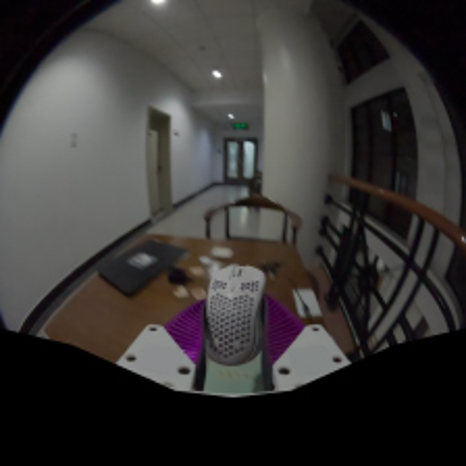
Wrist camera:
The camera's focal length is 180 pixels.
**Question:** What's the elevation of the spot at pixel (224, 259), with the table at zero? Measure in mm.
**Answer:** Its height is 0 mm.

